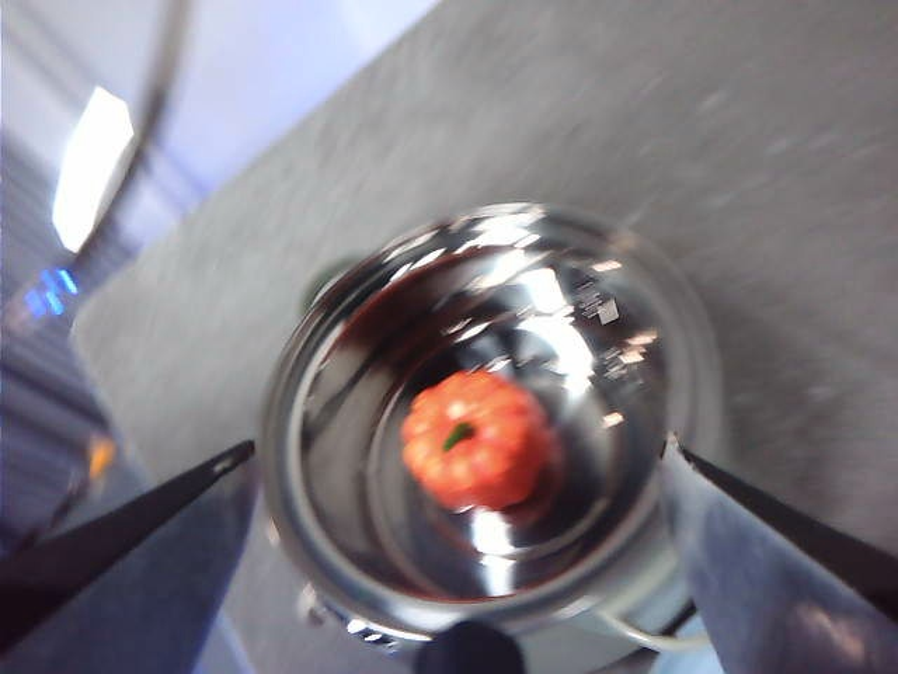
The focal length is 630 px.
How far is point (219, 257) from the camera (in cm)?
67.9
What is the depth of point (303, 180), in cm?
70.2
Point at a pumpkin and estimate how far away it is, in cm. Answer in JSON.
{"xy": [474, 437], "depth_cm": 33.3}
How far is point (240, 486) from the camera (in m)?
0.113
